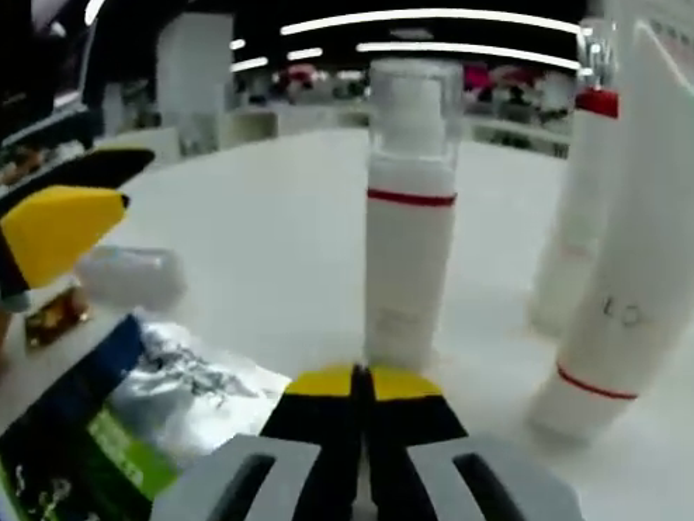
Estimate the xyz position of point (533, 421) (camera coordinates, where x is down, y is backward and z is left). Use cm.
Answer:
(7.0, -9.3, -7.5)

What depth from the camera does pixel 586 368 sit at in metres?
0.070

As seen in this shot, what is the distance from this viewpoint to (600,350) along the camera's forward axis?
65mm

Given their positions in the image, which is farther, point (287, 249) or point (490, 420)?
point (287, 249)

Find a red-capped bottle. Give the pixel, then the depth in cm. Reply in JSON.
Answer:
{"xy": [583, 166], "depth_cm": 9.9}

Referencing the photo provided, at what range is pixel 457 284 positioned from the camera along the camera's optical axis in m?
0.196

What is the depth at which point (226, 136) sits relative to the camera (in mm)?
3072

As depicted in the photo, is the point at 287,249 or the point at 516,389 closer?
the point at 516,389

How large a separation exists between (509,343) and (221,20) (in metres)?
4.944

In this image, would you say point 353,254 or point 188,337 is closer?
point 188,337

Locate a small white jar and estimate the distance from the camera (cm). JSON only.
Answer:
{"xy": [129, 275], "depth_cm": 17.3}

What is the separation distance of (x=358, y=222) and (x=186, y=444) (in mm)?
245

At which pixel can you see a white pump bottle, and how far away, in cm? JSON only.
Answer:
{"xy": [410, 229], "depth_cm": 8.1}

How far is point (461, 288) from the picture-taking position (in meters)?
0.191

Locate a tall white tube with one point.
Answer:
(649,180)

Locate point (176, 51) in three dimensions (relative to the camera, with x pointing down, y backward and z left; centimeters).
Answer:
(-280.0, -285.9, 244.8)

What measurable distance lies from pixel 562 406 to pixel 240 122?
11.830ft

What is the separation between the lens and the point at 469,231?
268 millimetres

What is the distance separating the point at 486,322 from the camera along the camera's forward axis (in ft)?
0.522

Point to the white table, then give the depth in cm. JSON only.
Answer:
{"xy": [269, 222], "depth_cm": 29.4}

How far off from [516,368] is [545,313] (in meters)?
0.036

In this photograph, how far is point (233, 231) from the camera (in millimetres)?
275
